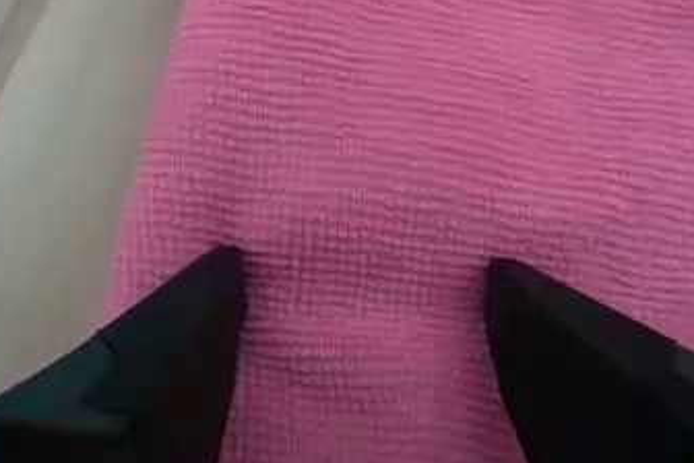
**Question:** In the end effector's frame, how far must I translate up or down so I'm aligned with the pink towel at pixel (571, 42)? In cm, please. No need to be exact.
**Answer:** up: 3 centimeters

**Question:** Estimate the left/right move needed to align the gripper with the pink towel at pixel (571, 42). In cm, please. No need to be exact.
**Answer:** right: 4 centimeters

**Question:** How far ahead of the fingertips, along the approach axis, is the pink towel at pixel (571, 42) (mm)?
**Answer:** about 29 millimeters

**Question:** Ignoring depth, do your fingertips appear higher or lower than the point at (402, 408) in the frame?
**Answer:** higher

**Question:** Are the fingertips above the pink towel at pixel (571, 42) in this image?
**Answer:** no

